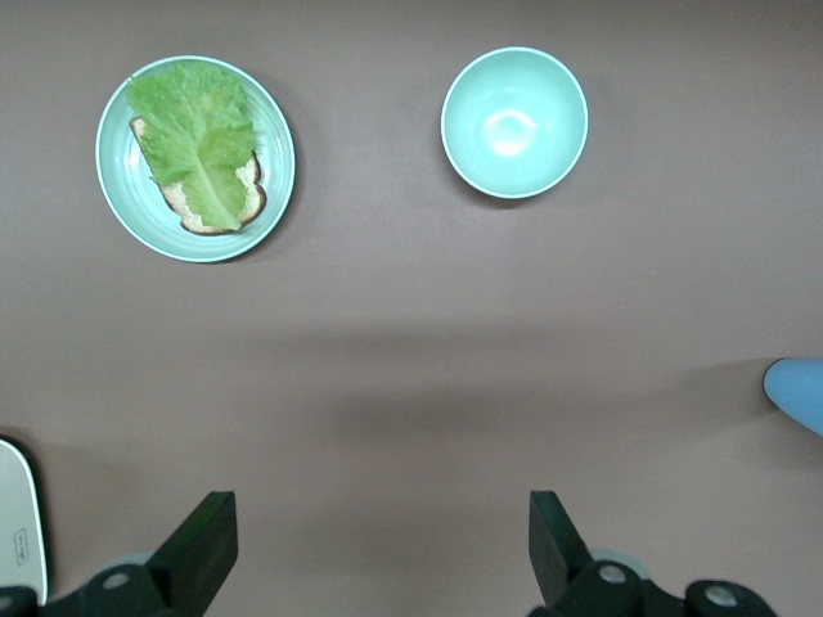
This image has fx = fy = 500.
Estimate the straight-line distance from the gripper tips to the mint-green bowl at (516,112).
1: 17.3 cm
2: 27.7 cm
3: 44.3 cm
-> 3
